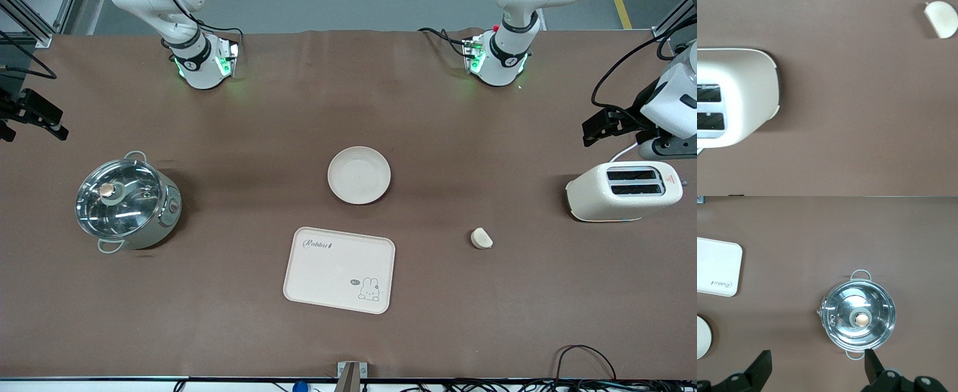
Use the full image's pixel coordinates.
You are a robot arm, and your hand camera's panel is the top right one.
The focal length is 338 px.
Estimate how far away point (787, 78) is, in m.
0.623
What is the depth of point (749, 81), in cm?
49.7
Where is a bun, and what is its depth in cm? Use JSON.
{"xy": [941, 20], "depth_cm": 54.5}
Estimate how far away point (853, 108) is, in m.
0.626
